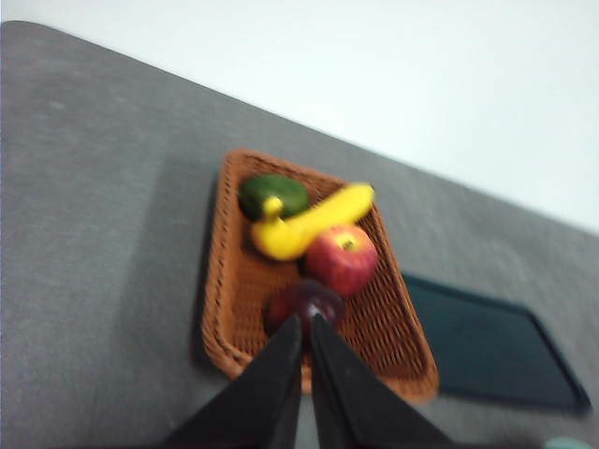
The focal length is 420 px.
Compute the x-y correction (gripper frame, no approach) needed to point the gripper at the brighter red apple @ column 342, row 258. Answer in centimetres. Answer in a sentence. You'd move 3.2 cm right and 9.8 cm down.
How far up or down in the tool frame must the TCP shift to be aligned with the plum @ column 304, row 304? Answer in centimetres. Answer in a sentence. In the tool frame, the vertical correction needed to align with the plum @ column 304, row 304 is 10.9 cm down.
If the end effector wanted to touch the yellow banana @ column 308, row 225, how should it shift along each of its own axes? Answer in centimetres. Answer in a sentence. Measured from the fingertips in the end effector's frame, the yellow banana @ column 308, row 225 lies 0.1 cm right, 8.4 cm down and 30.8 cm forward.
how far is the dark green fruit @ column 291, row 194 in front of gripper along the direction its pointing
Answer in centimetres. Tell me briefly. Approximately 34.1 cm.
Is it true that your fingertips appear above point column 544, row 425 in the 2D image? Yes.
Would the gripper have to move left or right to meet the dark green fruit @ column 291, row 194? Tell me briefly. Left!
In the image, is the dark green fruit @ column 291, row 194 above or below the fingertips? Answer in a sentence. In the image, the dark green fruit @ column 291, row 194 is above the fingertips.
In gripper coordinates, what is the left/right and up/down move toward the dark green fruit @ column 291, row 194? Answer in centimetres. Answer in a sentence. It's 1.8 cm left and 5.9 cm down in the gripper's frame.
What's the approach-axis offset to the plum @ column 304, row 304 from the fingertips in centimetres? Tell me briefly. Close to 19.3 cm.
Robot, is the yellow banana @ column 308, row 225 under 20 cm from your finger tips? No.
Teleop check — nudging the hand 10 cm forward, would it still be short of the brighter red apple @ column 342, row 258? Yes.
